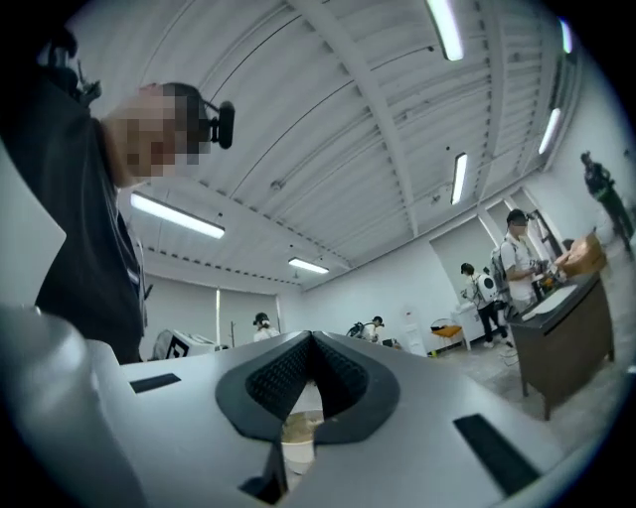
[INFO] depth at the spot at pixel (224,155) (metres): 1.161
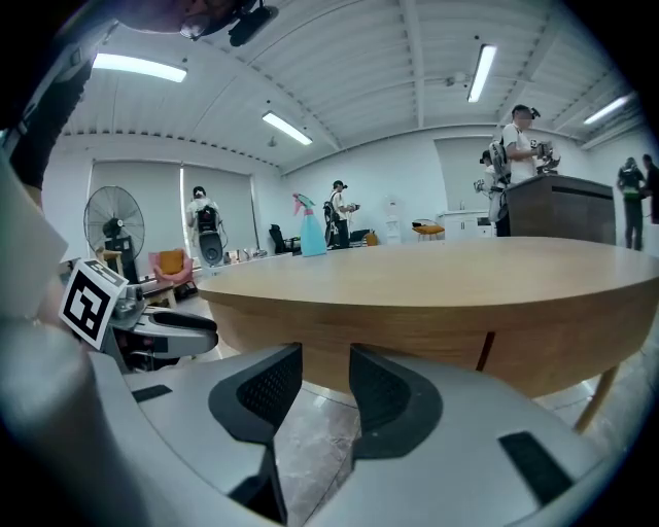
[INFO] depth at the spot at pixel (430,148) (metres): 2.378
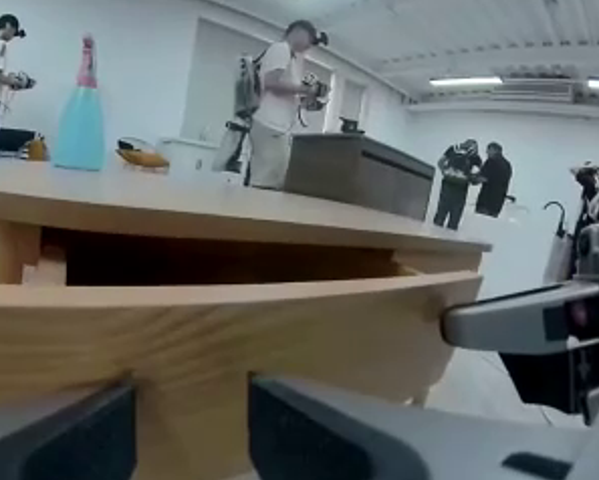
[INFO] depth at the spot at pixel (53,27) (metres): 2.064
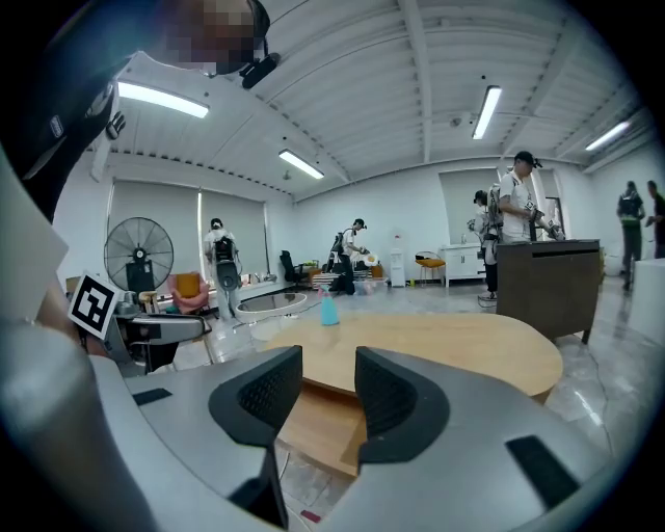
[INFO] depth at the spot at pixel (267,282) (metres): 3.626
